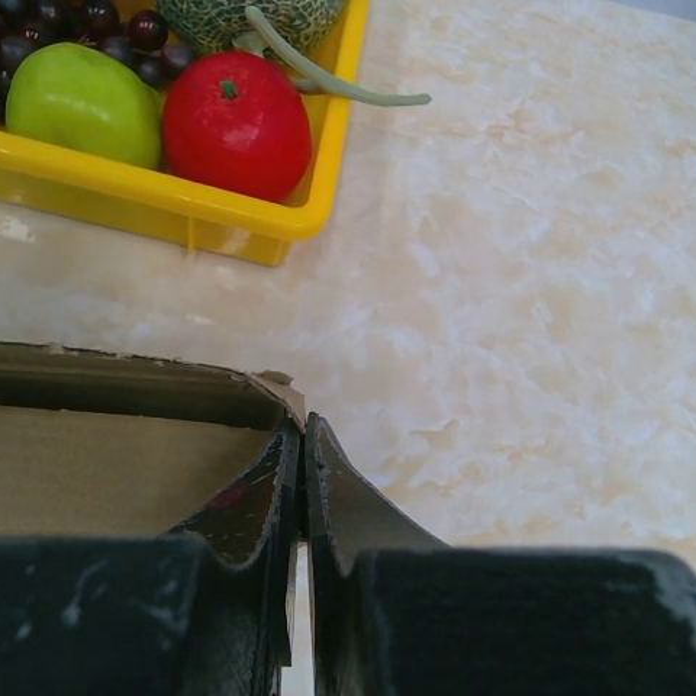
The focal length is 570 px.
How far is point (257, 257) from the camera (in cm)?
30.8
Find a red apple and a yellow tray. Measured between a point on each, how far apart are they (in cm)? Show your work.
Red apple: at (235, 122), depth ~ 26.6 cm
Yellow tray: at (263, 234), depth ~ 26.5 cm
Offset in the image plane ~ 5.4 cm
Depth offset = 26.6 - 26.5 = 0.1 cm
Total distance = sqrt(offset in the image plane**2 + depth offset**2) = sqrt(5.4**2 + 0.1**2) = 5.4 cm
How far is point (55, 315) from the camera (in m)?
0.28
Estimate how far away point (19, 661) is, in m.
0.03
